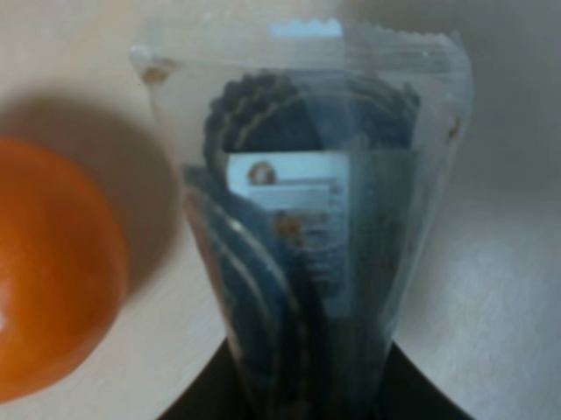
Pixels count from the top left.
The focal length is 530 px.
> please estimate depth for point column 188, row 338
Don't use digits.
sixteen centimetres
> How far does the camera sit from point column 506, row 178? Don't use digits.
seventeen centimetres
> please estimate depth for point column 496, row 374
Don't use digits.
seventeen centimetres
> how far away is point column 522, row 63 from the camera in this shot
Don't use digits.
sixteen centimetres
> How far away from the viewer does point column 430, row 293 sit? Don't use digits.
seventeen centimetres
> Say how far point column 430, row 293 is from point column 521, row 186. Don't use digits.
four centimetres
